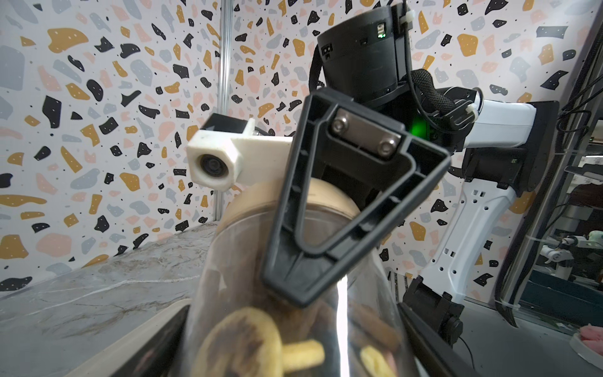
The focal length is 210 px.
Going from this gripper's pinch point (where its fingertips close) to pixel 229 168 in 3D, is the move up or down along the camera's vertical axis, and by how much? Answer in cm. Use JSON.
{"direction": "up", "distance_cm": 6.8}

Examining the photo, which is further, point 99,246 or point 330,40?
point 99,246

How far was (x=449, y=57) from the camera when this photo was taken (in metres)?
0.578

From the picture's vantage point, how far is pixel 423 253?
0.665 meters

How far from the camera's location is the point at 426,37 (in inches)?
23.23

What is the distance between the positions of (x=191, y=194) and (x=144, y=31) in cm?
47.1

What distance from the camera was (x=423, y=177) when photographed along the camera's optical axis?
0.080 meters

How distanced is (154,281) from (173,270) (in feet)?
0.161

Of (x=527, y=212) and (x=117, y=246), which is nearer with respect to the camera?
(x=527, y=212)

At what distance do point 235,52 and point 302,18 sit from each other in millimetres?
272

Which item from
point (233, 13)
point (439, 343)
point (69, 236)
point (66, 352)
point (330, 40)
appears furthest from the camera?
point (233, 13)

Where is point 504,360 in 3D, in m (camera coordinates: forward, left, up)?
(0.441, -0.435, -0.322)

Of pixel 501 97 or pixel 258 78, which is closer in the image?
pixel 501 97

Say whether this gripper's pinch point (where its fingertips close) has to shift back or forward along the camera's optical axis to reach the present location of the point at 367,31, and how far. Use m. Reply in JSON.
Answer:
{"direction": "forward", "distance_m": 0.044}

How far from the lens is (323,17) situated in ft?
2.244

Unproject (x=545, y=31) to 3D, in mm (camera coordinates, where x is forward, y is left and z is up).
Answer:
(501, -585, 366)

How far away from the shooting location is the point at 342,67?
15.7cm

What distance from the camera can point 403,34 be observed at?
14.5cm

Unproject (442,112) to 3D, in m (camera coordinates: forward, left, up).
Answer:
(0.185, -0.127, 0.069)

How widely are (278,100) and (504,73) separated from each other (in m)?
0.646

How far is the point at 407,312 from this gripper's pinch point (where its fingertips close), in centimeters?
4.6

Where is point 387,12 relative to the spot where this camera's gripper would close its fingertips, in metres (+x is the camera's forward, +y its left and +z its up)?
(0.040, -0.057, 0.161)

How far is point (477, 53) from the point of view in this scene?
556mm

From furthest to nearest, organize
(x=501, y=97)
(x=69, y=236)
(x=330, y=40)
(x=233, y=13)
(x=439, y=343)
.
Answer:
(x=233, y=13), (x=501, y=97), (x=69, y=236), (x=330, y=40), (x=439, y=343)

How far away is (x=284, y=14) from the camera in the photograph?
72.3 cm

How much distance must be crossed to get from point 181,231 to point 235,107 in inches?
19.23

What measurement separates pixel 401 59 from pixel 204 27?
32.48 inches
